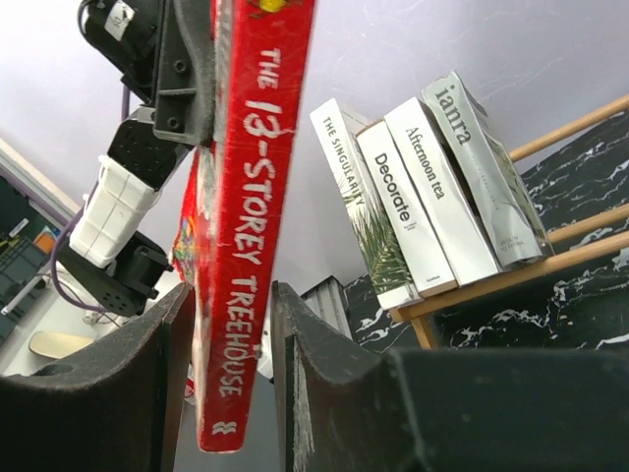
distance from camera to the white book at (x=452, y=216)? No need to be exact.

46 cm

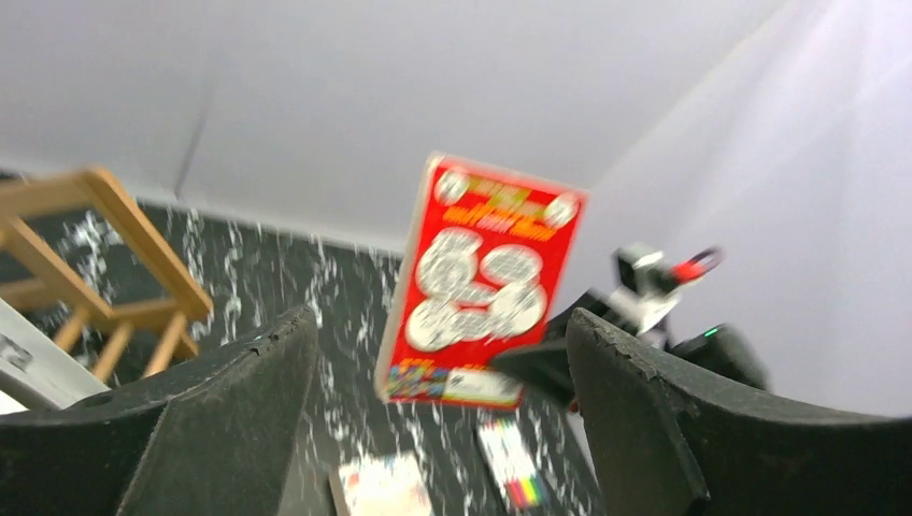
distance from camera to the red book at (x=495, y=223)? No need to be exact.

35 cm

